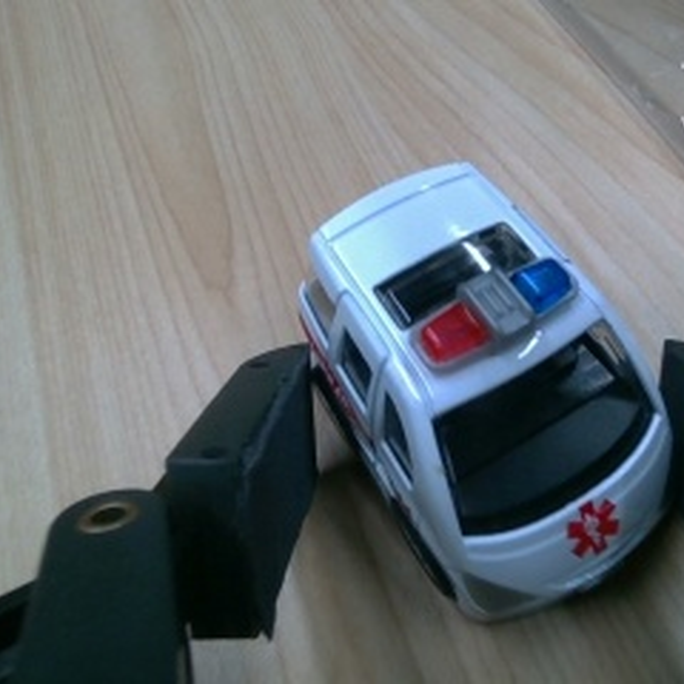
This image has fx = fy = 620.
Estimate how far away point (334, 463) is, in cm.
11.0
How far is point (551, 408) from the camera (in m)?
0.077
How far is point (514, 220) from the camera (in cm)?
8.5
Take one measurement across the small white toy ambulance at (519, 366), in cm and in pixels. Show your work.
Real size ≈ 3.9 cm
Opposite edges: (365, 458), (613, 311)
Apparent size = √((613 − 365)² + (458 − 311)²) = 288 px
